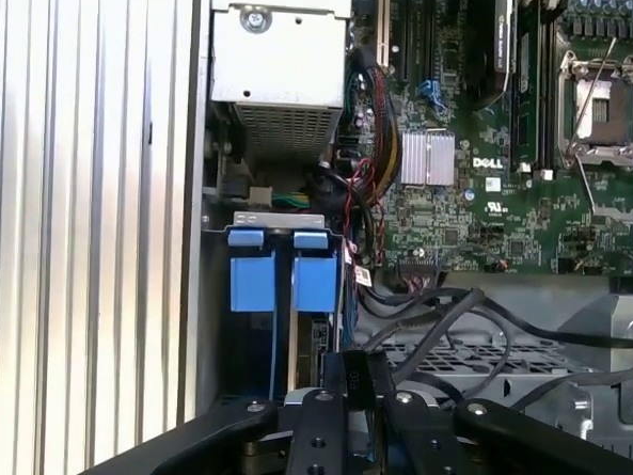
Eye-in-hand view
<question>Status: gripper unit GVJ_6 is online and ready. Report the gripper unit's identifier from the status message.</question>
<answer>GVJ_6</answer>
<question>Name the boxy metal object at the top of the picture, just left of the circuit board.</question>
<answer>A power supply unit</answer>
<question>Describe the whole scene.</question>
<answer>An open Dell computer is seen from above, with a green circuit board at the upper right and a metal power supply box to its left. Blue plastic parts sit below the box, and black cables run across the lower right. A black gripper reaches in from the bottom edge, and a ridged, light metallic surface fills the left side.</answer>
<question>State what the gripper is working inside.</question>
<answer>An open computer case</answer>
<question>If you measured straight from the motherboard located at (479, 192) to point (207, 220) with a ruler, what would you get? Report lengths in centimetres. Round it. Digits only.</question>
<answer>24</answer>
